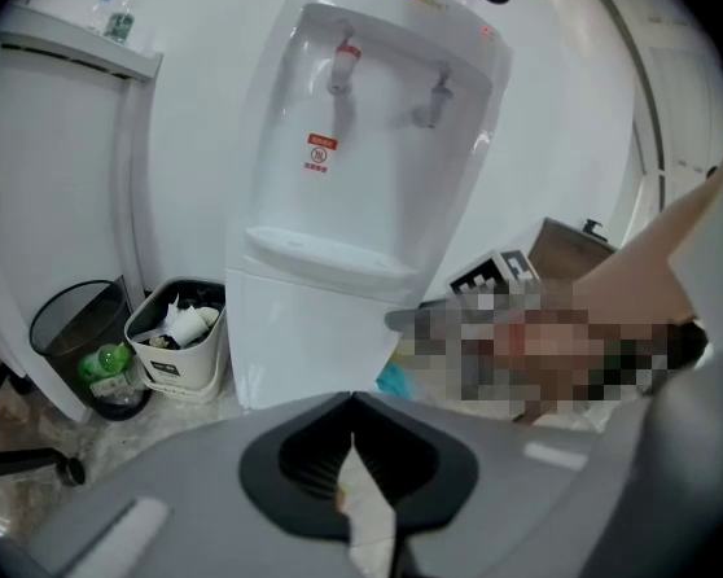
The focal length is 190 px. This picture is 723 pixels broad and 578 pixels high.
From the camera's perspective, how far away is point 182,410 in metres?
0.307

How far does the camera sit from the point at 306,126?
186 mm

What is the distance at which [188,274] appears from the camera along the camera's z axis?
449 mm

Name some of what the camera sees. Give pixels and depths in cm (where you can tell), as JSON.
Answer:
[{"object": "white water dispenser", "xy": [362, 160]}, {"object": "white bin", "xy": [183, 354], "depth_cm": 26.0}]

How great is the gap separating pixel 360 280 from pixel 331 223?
85 mm

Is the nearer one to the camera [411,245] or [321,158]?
[321,158]

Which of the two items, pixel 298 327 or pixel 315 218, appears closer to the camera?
pixel 315 218

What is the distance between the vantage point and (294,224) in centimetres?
24.0

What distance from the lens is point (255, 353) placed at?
301 mm

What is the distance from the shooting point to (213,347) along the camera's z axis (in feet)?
1.071

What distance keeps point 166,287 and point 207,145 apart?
36.3 cm

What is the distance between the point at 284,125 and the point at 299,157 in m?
0.042

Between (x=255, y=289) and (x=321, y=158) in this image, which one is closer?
(x=321, y=158)

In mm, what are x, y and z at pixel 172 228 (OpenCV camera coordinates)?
(-498, -168, 380)

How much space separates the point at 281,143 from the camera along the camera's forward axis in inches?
7.37

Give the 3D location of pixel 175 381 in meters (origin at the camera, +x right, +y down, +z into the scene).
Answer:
(-0.382, 0.192, 0.280)

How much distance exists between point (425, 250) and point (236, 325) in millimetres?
308

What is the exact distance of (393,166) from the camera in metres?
0.227
